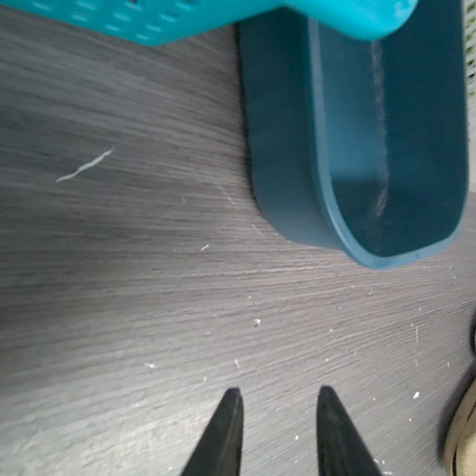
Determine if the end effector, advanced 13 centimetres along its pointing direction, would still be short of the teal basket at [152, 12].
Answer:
no
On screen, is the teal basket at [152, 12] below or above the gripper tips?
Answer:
above
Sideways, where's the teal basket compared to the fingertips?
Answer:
4.1 centimetres left
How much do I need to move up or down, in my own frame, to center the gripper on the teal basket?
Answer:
10.6 centimetres up
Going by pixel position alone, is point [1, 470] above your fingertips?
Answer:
no
